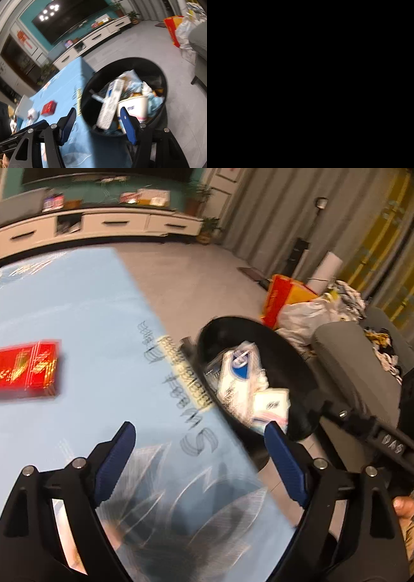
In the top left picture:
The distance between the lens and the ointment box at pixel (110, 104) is 0.21 m.
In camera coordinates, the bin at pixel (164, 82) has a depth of 0.15 m.
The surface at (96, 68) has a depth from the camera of 1.24 m.
